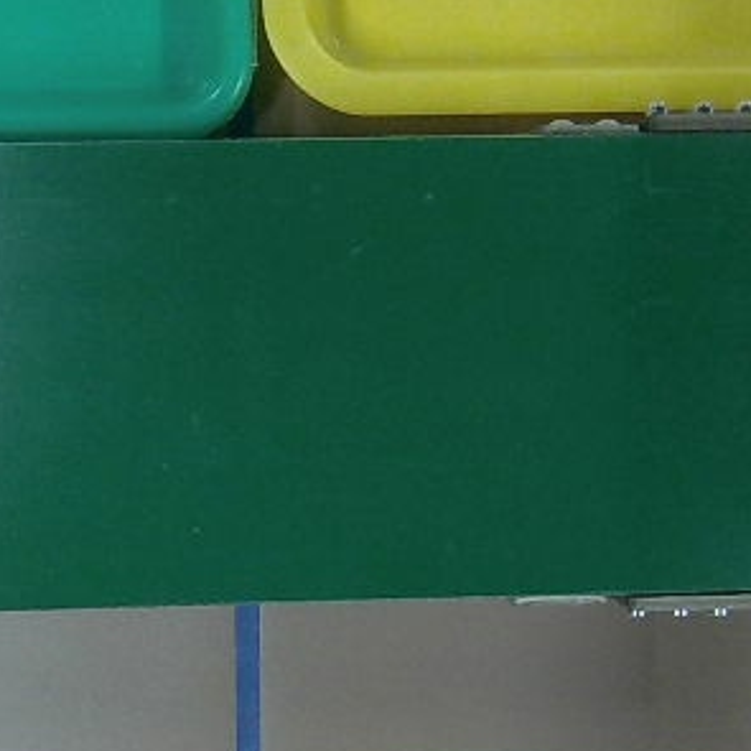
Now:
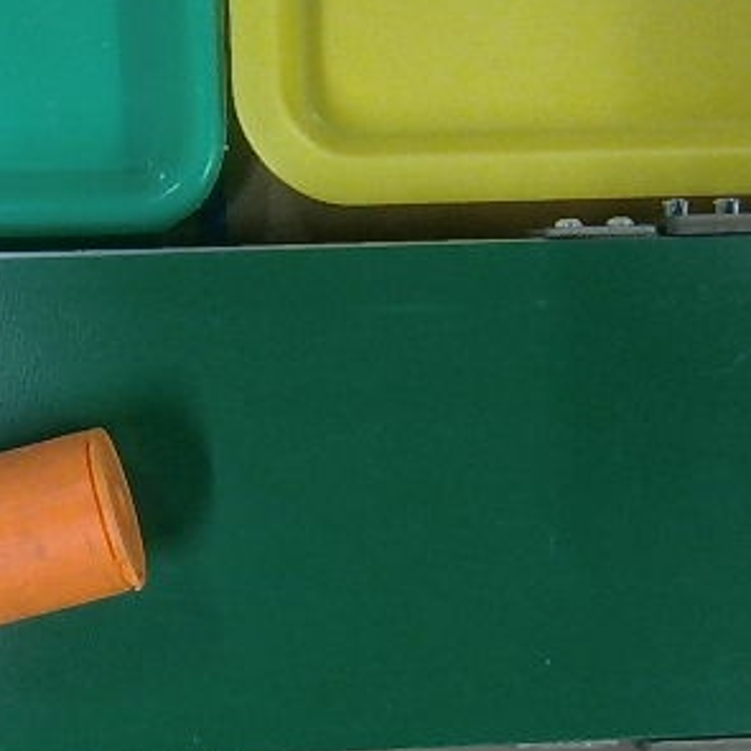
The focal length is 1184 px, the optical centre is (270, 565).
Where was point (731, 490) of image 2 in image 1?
[708, 364]
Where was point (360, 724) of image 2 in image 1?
[372, 576]
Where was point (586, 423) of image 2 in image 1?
[578, 302]
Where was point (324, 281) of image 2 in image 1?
[344, 169]
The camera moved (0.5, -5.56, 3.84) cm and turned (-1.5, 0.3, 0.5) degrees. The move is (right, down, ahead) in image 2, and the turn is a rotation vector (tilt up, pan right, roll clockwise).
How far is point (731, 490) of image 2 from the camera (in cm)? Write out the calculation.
In image 1: (708, 364)
Lens distortion: small
With the camera's turn undone = (708, 364) rotated by (1.5, -0.3, -0.5) degrees = (701, 329)
Shift in y = 329 - 490 = -161 px
Pixels from centre = 329 - 565 = -236 px
Depth = (focal length * move down - pixels from centre * move ahead) / shift = (1184 * (-5.56) - (-236) * 3.84) / (-161) = (-6583.04 - (-906.24)) / (-161) = -5676.8 / (-161) = 35.3 cm
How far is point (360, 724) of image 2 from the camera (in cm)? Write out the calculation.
In image 1: (372, 576)
Lens distortion: small
With the camera's turn undone = (372, 576) rotated by (1.5, -0.3, -0.5) degrees = (366, 544)
Shift in y = 544 - 724 = -180 px
Pixels from centre = 544 - 565 = -21 px
Depth = (focal length * move down - pixels from centre * move ahead) / shift = (1184 * (-5.56) - (-21) * 3.84) / (-180) = (-6583.04 - (-80.64)) / (-180) = -6502.4 / (-180) = 36.1 cm
